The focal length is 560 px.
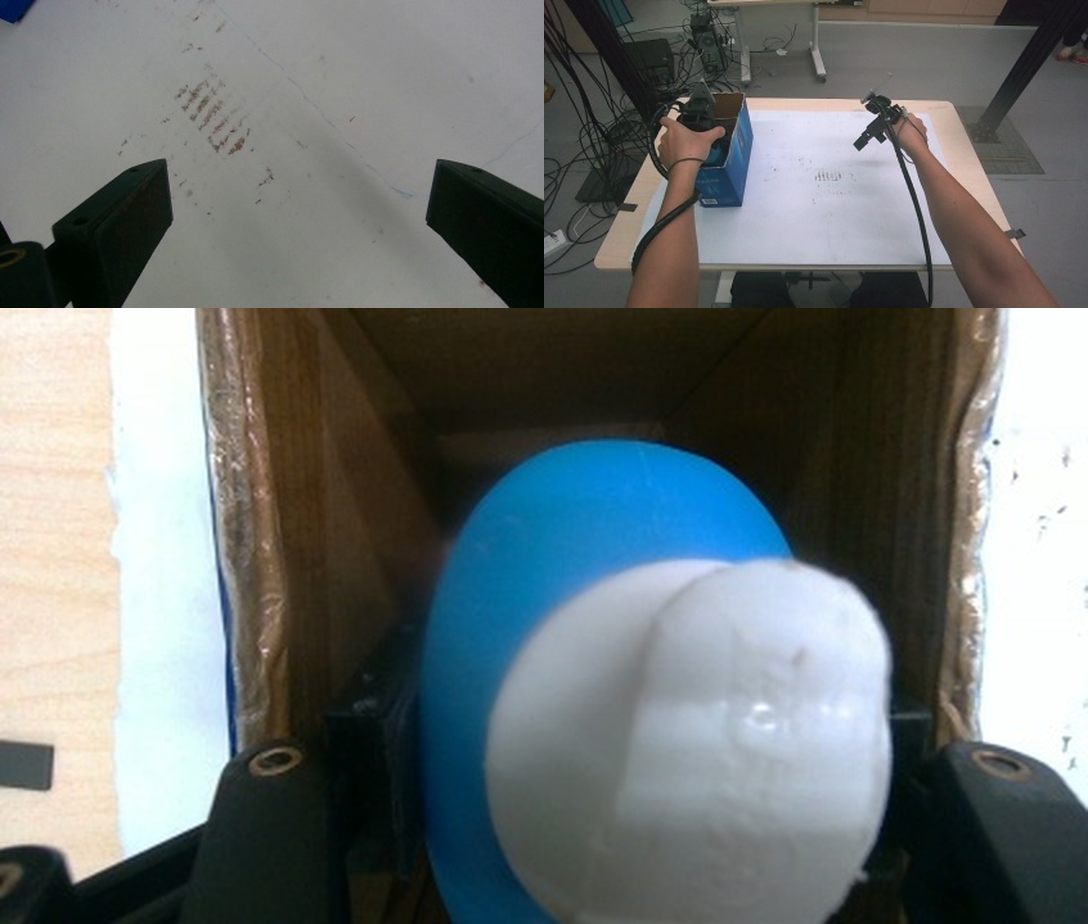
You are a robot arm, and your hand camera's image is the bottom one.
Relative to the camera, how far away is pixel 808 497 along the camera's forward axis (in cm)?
10.6

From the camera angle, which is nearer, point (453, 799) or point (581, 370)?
point (453, 799)

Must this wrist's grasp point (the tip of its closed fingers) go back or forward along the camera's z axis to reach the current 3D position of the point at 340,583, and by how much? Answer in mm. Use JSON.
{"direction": "back", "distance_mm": 20}

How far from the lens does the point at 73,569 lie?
0.246 meters

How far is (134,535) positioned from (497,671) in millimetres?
244

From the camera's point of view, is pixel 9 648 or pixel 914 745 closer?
pixel 914 745

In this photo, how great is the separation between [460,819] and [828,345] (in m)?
0.103

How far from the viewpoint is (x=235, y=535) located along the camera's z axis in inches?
2.79

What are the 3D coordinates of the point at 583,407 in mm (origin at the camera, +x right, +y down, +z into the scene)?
(14, -75, 198)

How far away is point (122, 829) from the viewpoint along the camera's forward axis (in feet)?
0.821

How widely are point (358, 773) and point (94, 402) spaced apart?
26.8cm

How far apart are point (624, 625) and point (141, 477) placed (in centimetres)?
25.7

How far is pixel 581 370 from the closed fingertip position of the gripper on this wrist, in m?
0.091

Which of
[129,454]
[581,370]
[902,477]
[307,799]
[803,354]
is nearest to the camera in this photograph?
[307,799]

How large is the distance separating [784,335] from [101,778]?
317 millimetres

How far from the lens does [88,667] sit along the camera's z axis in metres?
0.249

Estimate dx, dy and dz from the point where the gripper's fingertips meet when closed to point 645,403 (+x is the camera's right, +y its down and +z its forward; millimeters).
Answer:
(26, -82, 82)

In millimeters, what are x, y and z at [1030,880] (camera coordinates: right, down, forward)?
(45, 25, 52)

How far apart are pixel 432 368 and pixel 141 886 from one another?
0.432ft

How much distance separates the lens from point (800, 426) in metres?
0.112

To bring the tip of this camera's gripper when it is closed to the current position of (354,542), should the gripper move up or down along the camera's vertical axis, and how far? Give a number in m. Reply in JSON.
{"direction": "up", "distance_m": 0.021}

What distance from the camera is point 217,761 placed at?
0.244 meters

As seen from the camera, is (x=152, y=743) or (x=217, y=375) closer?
(x=217, y=375)

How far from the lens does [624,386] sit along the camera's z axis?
0.176m

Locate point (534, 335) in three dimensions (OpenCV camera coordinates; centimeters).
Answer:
(-0.2, -6.7, 13.3)

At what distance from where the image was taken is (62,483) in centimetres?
24.3

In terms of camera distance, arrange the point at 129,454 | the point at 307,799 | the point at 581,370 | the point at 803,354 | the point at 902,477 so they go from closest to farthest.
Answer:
the point at 307,799, the point at 902,477, the point at 803,354, the point at 581,370, the point at 129,454
